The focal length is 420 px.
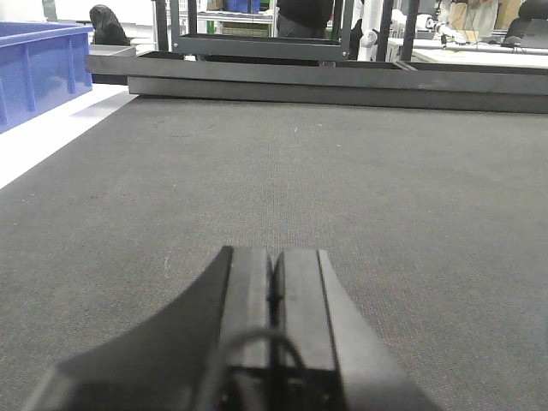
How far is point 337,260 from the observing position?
38.3 cm

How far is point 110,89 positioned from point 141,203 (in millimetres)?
856

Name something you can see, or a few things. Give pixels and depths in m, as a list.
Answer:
- blue bin (38, 72): 0.927 m

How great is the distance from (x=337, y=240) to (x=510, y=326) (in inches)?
6.20

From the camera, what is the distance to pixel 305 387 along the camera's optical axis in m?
0.07

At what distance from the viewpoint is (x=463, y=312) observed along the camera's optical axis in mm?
326

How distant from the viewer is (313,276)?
10.2cm

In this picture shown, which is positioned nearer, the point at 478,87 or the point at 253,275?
the point at 253,275

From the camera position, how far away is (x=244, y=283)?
0.317 ft

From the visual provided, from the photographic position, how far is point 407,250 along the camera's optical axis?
0.40m

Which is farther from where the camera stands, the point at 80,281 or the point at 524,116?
the point at 524,116

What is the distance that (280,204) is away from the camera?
0.49 metres

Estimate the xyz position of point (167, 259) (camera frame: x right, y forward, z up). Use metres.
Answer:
(-0.086, 0.375, -0.065)

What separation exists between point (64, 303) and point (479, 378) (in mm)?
291

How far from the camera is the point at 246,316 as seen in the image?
3.37 inches

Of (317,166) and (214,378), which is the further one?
(317,166)

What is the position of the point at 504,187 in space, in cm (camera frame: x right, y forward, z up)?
(31.7, 56.1, -0.1)

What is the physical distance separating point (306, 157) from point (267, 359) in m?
0.57
